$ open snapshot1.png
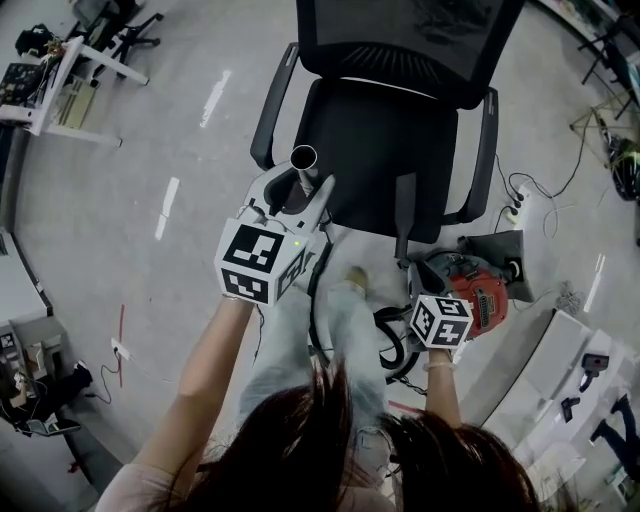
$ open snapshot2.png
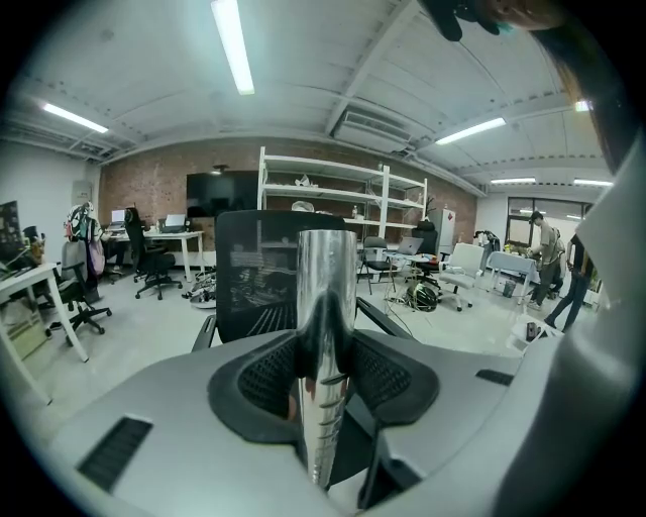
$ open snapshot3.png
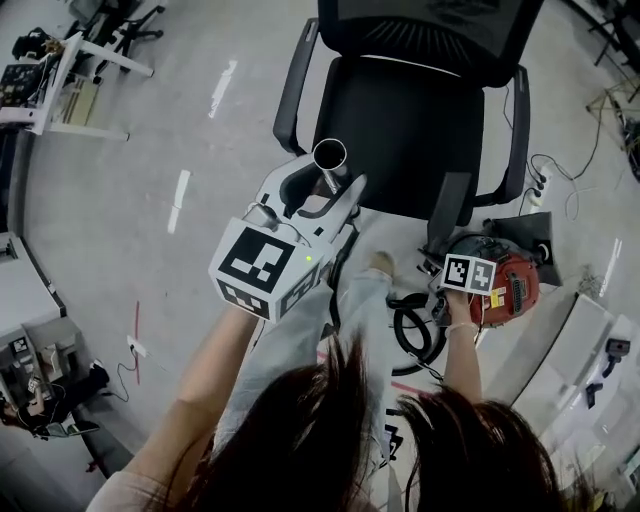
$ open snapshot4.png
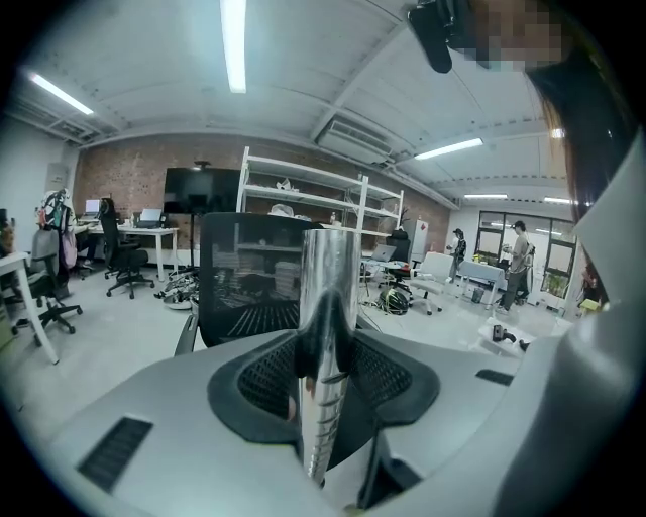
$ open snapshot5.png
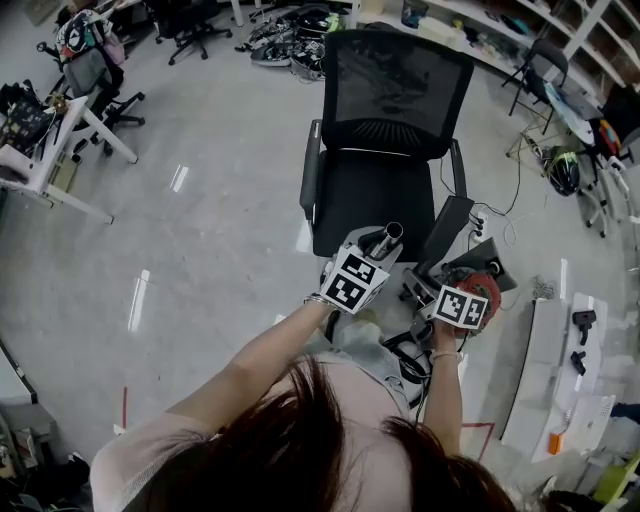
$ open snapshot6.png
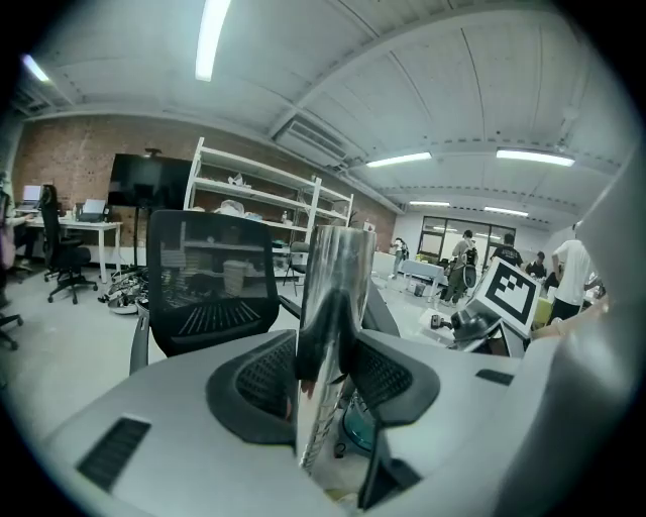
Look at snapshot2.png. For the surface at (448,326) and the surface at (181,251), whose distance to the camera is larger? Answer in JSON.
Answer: {"answer": "surface at (181,251)"}
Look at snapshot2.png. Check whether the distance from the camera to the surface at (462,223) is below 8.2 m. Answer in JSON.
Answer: {"answer": true}
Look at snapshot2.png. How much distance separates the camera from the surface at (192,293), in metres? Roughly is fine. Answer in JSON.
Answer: {"answer_m": 1.6}
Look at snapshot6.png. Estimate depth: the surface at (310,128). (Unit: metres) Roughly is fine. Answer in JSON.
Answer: {"answer_m": 2.3}
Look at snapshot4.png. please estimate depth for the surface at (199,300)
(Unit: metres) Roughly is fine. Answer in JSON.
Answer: {"answer_m": 0.4}
